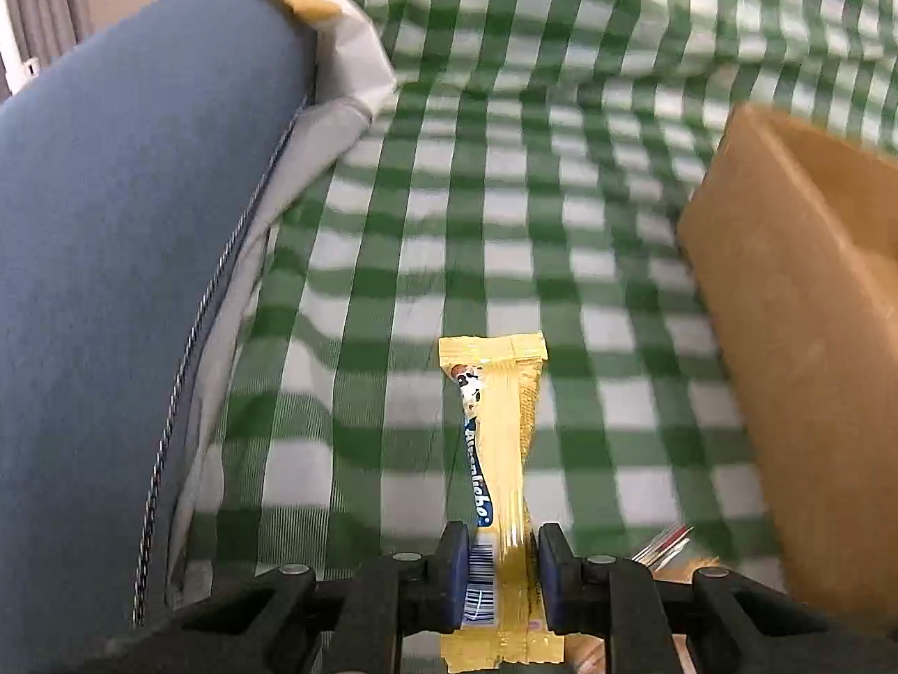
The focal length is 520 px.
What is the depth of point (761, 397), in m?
0.29
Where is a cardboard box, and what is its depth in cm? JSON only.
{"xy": [818, 247], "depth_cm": 22.9}
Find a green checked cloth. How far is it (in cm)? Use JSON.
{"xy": [527, 172], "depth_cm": 40.3}
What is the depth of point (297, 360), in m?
0.26
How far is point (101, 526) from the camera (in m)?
0.15
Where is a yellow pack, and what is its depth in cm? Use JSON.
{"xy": [497, 373], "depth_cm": 16.1}
